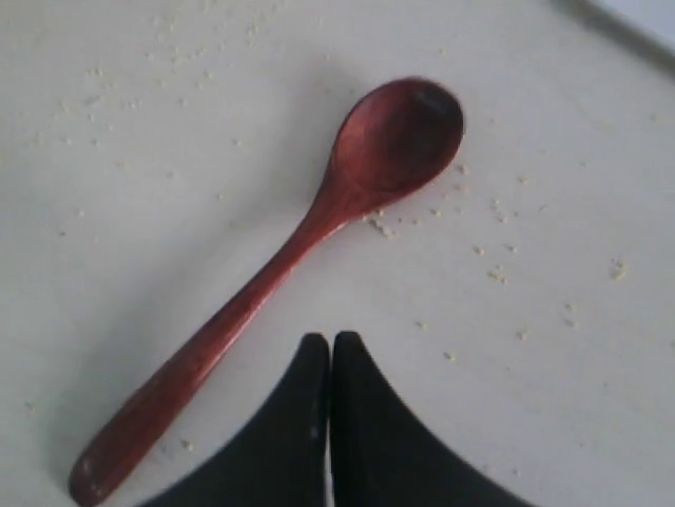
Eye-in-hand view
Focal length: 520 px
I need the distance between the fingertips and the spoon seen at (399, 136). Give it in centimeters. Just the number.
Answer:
10.3
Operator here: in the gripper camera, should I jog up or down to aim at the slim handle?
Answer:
down
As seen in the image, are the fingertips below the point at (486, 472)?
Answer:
no
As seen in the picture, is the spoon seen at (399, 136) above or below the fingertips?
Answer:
above
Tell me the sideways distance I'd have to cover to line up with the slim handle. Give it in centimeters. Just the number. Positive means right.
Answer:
-5.6
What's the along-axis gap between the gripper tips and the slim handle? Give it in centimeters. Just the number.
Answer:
2.5
